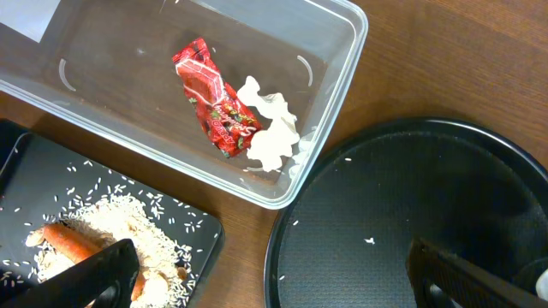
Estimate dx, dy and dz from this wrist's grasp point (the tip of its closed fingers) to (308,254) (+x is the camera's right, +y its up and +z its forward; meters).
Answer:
(0.040, -0.080, 0.222)

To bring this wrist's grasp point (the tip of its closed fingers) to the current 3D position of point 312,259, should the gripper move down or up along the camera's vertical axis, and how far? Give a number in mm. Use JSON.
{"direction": "down", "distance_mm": 86}

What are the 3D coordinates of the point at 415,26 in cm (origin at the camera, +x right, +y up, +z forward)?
(17.2, 15.6, 33.7)

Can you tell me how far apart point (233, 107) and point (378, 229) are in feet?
0.716

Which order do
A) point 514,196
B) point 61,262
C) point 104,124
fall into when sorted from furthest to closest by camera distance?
point 514,196, point 61,262, point 104,124

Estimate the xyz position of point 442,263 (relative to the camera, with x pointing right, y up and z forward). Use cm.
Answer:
(4.6, -3.0, 7.6)

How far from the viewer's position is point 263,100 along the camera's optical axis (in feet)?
0.960

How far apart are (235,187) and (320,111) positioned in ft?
0.338

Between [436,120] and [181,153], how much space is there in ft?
0.955

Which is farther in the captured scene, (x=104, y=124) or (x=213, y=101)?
(x=213, y=101)

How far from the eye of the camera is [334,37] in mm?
276

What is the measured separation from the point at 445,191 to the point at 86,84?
0.436 metres

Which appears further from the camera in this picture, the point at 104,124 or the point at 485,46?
the point at 485,46

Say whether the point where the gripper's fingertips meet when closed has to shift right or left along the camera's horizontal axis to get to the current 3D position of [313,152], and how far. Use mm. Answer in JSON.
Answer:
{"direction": "right", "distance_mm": 33}

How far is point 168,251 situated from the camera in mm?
309

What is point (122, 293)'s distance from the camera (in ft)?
0.281

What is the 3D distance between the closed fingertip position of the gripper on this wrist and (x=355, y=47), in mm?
197

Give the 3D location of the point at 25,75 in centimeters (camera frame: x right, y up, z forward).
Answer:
(-27.8, 8.8, 30.6)

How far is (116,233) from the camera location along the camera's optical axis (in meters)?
0.306

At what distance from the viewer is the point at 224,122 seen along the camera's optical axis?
31.2cm

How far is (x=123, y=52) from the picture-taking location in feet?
1.048

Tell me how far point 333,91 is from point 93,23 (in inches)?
11.46

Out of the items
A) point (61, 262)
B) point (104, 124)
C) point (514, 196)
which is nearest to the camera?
point (104, 124)

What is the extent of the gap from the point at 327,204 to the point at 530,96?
0.938ft

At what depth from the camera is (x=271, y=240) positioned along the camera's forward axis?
0.983 feet

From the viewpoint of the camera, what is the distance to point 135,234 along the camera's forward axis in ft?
1.007

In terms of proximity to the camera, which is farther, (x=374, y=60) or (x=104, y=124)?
(x=374, y=60)
